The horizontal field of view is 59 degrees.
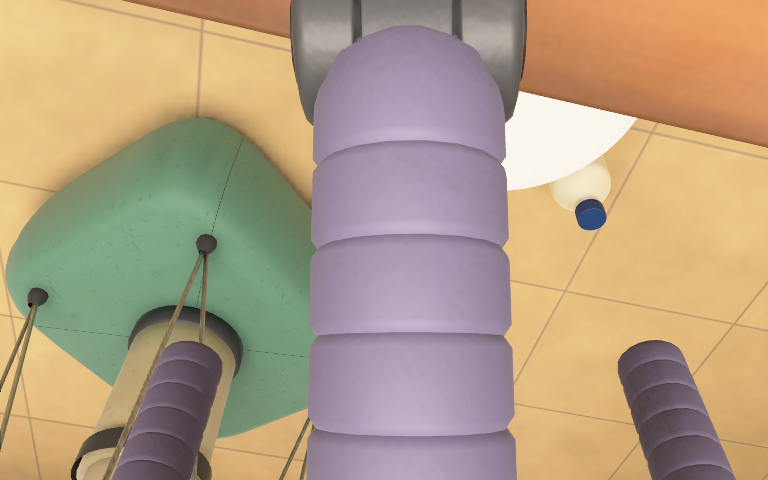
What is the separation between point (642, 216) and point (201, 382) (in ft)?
3.602

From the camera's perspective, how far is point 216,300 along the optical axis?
101.3 cm

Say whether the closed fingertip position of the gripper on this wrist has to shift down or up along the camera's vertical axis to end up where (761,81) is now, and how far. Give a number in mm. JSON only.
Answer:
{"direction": "up", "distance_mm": 37}

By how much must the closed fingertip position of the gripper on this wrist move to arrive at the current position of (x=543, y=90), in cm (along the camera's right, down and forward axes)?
(2.8, -3.6, 1.5)

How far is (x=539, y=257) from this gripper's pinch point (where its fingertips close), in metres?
1.097

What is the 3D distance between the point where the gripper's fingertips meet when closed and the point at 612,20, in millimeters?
62

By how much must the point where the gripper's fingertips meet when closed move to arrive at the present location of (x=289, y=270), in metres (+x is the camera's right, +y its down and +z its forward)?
(-0.146, 0.042, 0.874)

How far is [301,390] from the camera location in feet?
3.738

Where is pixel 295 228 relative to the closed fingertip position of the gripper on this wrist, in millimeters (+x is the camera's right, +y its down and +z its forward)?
(-142, -21, 912)

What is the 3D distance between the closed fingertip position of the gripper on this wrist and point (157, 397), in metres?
0.059

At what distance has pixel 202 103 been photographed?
1.028 meters

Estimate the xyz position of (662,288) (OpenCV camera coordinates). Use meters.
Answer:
(0.505, 0.088, 1.233)

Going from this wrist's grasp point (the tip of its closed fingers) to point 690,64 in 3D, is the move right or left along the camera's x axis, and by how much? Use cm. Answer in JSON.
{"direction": "right", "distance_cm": 5.8}

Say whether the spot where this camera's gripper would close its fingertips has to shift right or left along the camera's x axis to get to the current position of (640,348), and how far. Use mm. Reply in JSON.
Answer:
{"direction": "right", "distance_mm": 47}

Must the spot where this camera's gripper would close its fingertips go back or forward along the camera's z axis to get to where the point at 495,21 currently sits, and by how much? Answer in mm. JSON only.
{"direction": "back", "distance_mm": 87}

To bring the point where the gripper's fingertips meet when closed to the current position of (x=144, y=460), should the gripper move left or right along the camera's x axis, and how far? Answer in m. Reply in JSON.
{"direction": "left", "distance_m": 0.050}

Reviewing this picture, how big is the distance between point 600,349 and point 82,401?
111.8 cm

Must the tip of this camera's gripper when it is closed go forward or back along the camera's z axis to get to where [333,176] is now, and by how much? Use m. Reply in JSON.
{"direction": "back", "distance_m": 0.089}

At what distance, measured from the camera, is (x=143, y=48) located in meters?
0.975

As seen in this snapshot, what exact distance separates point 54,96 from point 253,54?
32.0 centimetres
